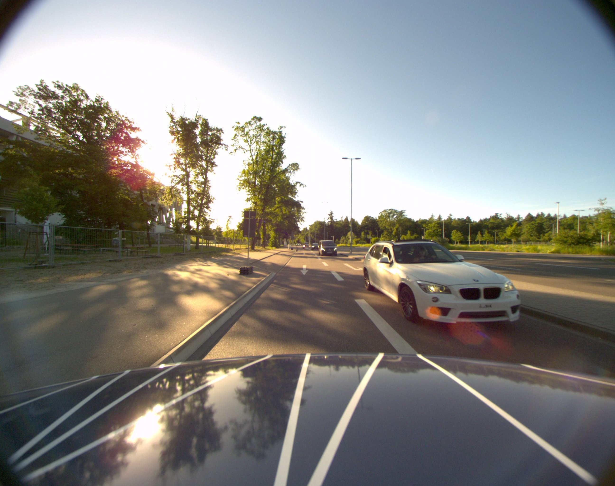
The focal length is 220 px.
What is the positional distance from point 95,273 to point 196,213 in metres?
27.6

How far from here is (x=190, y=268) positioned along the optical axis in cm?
1274

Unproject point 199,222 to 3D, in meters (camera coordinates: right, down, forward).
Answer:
(-17.43, -3.66, 34.59)

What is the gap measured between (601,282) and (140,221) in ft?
114

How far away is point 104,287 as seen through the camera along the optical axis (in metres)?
7.27

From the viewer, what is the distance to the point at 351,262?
1700cm

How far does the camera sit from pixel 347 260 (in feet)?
64.0

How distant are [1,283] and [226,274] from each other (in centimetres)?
717

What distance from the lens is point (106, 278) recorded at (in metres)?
8.89

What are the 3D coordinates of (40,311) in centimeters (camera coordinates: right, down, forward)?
(-592, 146, 477)

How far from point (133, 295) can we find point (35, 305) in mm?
1830

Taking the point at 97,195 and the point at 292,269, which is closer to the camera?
the point at 292,269

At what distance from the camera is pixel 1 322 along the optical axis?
4.08 m

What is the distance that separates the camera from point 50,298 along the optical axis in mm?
5802

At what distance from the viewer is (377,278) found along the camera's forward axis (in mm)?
5688

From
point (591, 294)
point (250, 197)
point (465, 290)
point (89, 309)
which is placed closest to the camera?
point (465, 290)

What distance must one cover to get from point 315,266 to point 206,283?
8253mm

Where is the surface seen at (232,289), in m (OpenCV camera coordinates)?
(-2.58, 1.49, 7.34)

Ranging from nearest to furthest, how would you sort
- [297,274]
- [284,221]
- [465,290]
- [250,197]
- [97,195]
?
[465,290]
[297,274]
[97,195]
[250,197]
[284,221]

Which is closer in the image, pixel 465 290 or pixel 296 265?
pixel 465 290

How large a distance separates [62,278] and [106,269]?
8.78ft

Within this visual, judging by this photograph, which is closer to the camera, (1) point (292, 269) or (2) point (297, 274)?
(2) point (297, 274)

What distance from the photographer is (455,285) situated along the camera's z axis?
4055 mm
